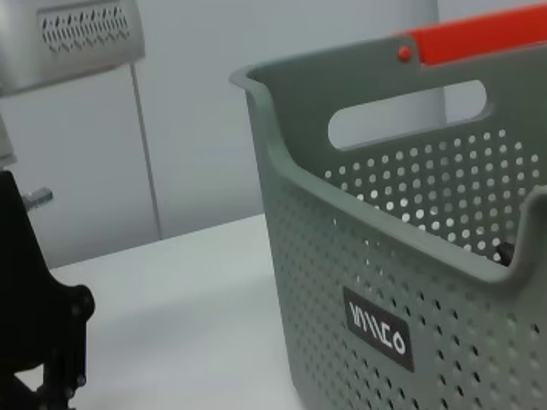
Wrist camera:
Input: How much distance separates the camera from the spot at pixel (148,150)? Tell me briefly.
Output: The camera is 0.872 metres from the spot at pixel (148,150).
Input: Work out which of the spot at pixel (264,299) and the spot at pixel (251,375) is closer to the camera. Tell me briefly.
Output: The spot at pixel (251,375) is the nearer one.
Input: Measure how far the spot at pixel (515,128) and the spot at pixel (516,213) are from each other. Tell me briefly.
Output: Around 0.057 metres.
Input: What's the depth of the spot at pixel (459,225) in this frame? Tell me briefly.
Output: Roughly 0.626 metres from the viewpoint.
Input: Is the gap between the camera and the spot at pixel (359,190) smaller than 1 metre? (Y/N)
Output: Y
Input: Determine whether the spot at pixel (515,128) is located at a distance greater than 0.42 metres from the camera. (Y/N)
Output: Y
